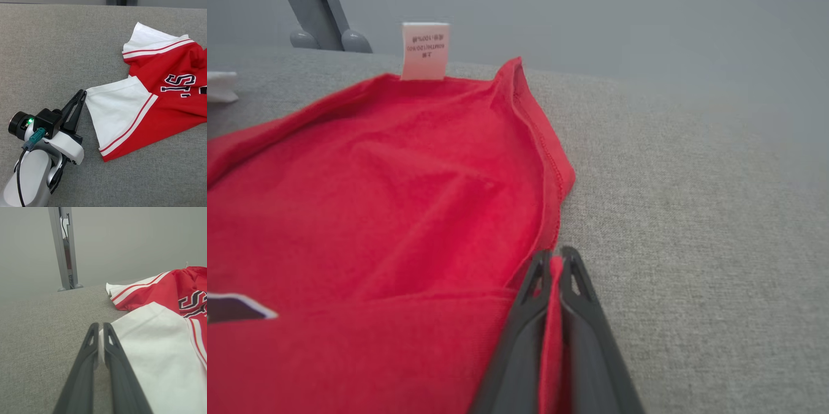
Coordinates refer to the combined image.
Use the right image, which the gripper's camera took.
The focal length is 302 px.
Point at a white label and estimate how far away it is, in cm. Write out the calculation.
Pixel: (425, 51)
Edge pixels: (425, 79), (426, 22)
Size in pixels = √((426 - 425)² + (79 - 22)²) = 57 px
Physical size ≈ 2.8 cm
Distance from the camera = focal length · physical size / size in pixels = 302 · 2.8 / 57 = 14.8 cm
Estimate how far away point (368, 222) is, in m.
0.12
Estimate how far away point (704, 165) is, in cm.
17.7
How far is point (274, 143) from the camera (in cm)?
12.9
